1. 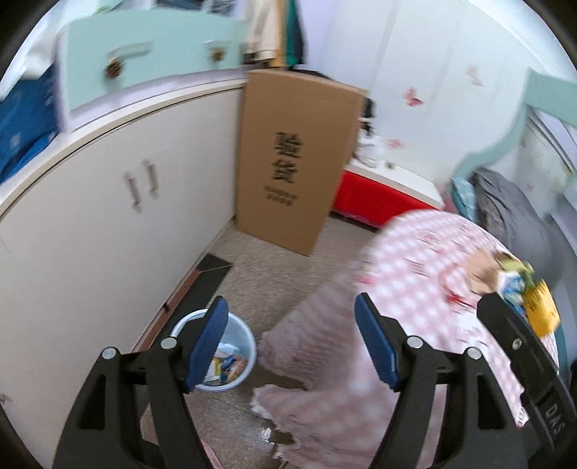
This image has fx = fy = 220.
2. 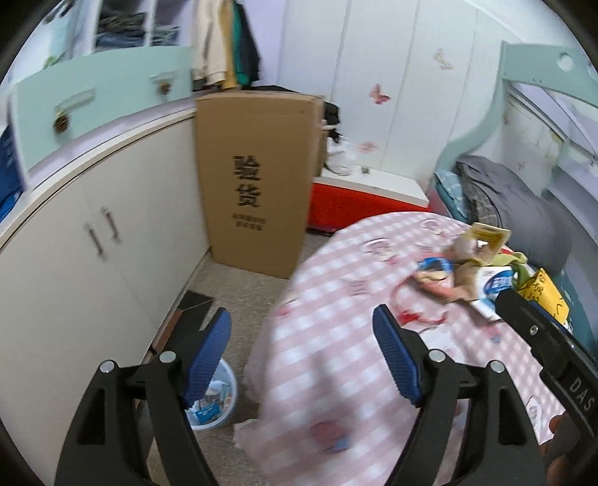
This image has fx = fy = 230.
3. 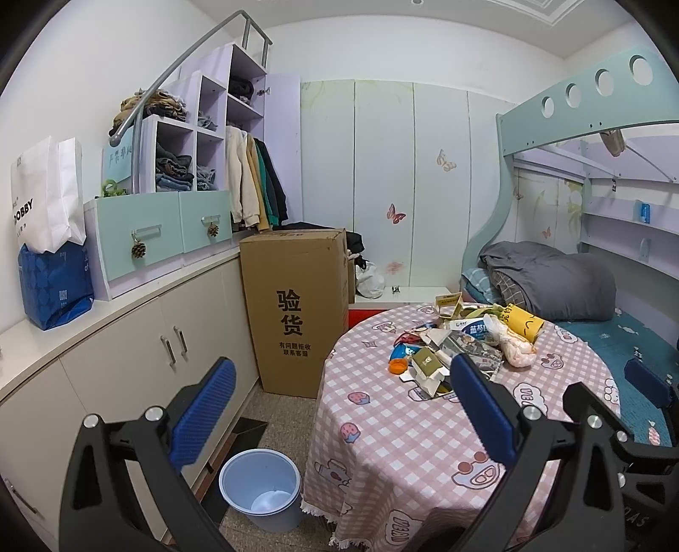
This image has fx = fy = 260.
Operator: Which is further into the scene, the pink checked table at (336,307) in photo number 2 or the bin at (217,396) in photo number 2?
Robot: Of the pink checked table at (336,307) in photo number 2 and the bin at (217,396) in photo number 2, the more distant from the viewpoint is the bin.
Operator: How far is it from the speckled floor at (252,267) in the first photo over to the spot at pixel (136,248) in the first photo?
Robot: In the real scene, the speckled floor at (252,267) in the first photo and the spot at pixel (136,248) in the first photo are separated by 0.598 meters, point to point.
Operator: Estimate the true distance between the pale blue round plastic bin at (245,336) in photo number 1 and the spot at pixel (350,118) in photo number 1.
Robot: As the crow flies, the pale blue round plastic bin at (245,336) in photo number 1 to the spot at pixel (350,118) in photo number 1 is 0.778 meters.
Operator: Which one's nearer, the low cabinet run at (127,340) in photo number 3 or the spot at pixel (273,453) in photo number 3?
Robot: Between the low cabinet run at (127,340) in photo number 3 and the spot at pixel (273,453) in photo number 3, the one that comes first in depth is the low cabinet run at (127,340) in photo number 3.
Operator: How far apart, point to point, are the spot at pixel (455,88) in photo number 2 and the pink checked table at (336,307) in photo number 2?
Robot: The vector from the spot at pixel (455,88) in photo number 2 to the pink checked table at (336,307) in photo number 2 has a length of 1.552 meters.
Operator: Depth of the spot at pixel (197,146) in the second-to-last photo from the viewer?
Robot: The spot at pixel (197,146) in the second-to-last photo has a depth from the camera of 0.787 meters.
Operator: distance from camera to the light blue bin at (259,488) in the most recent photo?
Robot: The estimated depth of the light blue bin at (259,488) in the most recent photo from the camera is 0.681 meters.
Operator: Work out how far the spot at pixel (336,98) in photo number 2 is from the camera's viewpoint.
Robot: The spot at pixel (336,98) in photo number 2 sits 1.146 meters from the camera.
